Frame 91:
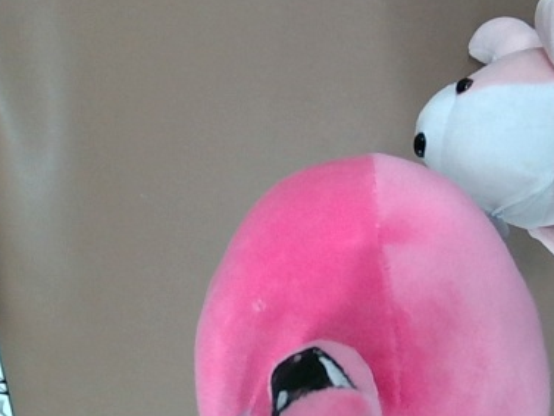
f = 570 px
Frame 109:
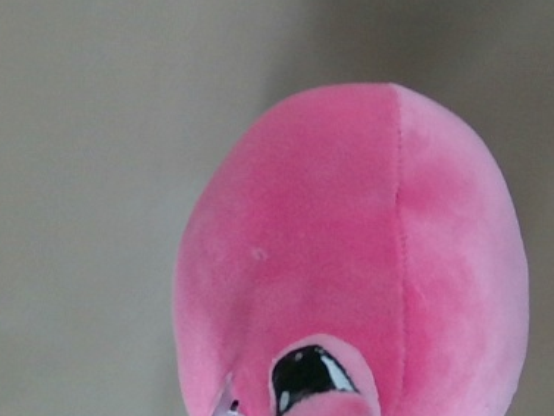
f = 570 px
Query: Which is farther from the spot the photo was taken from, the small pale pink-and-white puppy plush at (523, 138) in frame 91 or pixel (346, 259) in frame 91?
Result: Measured from the camera, the farther of the small pale pink-and-white puppy plush at (523, 138) in frame 91 and pixel (346, 259) in frame 91 is the small pale pink-and-white puppy plush at (523, 138) in frame 91.
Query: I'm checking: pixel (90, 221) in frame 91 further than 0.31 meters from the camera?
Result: yes
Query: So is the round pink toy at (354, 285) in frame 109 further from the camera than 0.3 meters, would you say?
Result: no
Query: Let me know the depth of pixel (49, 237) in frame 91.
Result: The camera depth at pixel (49, 237) in frame 91 is 0.634 meters.
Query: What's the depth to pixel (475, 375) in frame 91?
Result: The range from the camera to pixel (475, 375) in frame 91 is 0.157 meters.
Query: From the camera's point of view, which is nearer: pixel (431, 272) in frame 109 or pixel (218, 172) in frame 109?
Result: Depth-wise, of pixel (431, 272) in frame 109 and pixel (218, 172) in frame 109, the nearer is pixel (431, 272) in frame 109.
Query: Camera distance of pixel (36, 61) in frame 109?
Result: The estimated depth of pixel (36, 61) in frame 109 from the camera is 0.423 meters.
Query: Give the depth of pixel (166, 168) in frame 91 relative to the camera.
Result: The photo places pixel (166, 168) in frame 91 at a depth of 0.552 meters.
